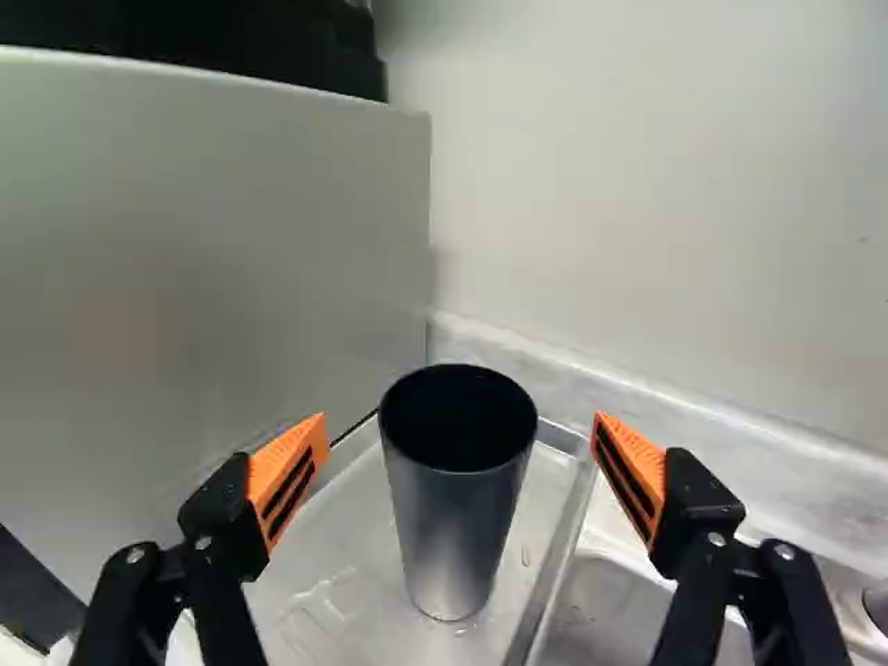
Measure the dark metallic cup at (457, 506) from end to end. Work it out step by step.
Real span ≈ 18.0 cm
Edges: (457, 365), (457, 619)
Apparent span = 619 - 365 = 254 px
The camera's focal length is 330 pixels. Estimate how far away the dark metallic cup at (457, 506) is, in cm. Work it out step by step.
Depth = focal length × real span / apparent span = 330 × 18.0 / 254 = 23.4 cm
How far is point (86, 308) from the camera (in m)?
0.15
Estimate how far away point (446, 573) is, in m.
0.20
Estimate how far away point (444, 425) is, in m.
0.23
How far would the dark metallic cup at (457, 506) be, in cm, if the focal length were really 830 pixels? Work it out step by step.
Depth = focal length × real span / apparent span = 830 × 18.0 / 254 = 58.8 cm
